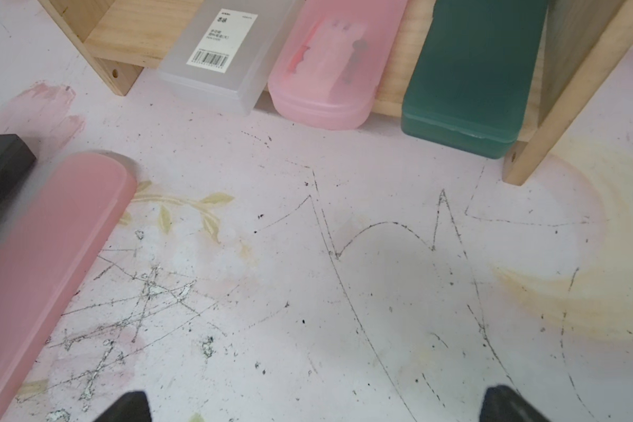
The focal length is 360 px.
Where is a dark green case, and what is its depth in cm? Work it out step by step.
Location: (466, 95)
Edges: (433, 13), (539, 43)
Apparent size = sqrt((539 - 433)^2 + (43 - 13)^2) = 110 px
True size: about 6.9 cm
Distance = focal length * true size / apparent size = 360 * 6.9 / 110 = 22.6 cm
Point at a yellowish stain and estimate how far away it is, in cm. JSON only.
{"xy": [632, 292], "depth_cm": 24.1}
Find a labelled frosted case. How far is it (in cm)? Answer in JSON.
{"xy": [216, 64], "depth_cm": 24.8}
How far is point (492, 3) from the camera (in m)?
0.24
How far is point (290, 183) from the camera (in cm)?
30.9
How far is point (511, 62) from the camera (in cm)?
21.9
